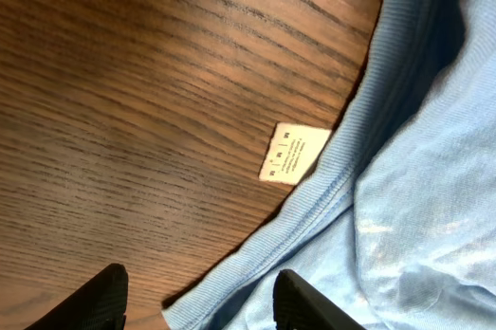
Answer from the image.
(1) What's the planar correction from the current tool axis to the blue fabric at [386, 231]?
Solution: The alignment correction needed for the blue fabric at [386, 231] in gripper coordinates is 93 mm right and 23 mm down.
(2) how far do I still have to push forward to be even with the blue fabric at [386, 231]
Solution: That'd be 54 mm.
